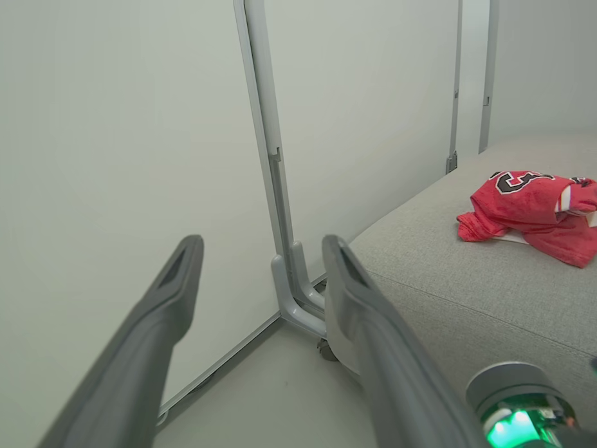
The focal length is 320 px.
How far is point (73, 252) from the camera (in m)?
0.483
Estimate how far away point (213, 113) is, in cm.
60.6
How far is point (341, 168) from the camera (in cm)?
92.4
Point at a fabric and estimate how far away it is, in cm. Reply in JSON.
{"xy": [528, 201], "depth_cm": 43.1}
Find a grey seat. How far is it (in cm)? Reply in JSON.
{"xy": [496, 304], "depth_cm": 39.1}
